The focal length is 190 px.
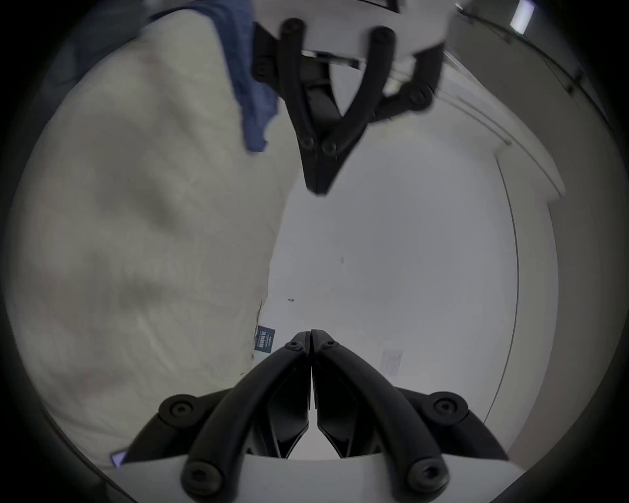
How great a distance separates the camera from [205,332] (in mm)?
448

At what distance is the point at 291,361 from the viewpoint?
73 millimetres

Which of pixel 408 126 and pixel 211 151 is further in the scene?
pixel 408 126

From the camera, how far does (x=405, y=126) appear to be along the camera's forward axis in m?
1.63

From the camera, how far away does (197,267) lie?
38.6 cm

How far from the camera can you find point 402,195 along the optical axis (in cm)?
141.4

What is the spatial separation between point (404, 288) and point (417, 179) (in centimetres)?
98.6

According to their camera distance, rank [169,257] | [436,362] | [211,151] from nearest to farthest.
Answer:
[169,257], [211,151], [436,362]

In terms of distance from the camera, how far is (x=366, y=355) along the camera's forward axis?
44.82 inches

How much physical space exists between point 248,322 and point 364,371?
914 millimetres

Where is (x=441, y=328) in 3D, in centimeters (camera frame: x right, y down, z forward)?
(101.4, 60.9, 118.5)

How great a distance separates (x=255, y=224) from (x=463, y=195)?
197.1 cm

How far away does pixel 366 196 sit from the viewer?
1392mm

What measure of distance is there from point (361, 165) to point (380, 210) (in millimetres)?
444

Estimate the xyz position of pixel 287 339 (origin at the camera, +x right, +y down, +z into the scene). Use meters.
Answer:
(-0.182, 0.582, 1.143)

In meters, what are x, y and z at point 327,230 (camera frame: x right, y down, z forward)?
(0.087, -0.154, 1.314)

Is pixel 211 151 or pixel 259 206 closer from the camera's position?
pixel 211 151

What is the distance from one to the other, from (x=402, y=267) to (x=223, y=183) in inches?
49.91

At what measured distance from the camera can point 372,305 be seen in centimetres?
121.7

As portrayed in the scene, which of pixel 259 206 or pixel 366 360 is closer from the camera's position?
pixel 259 206

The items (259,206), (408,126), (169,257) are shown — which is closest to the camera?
(169,257)

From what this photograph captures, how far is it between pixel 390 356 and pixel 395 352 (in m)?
0.05

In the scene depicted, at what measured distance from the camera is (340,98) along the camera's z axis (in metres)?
1.16
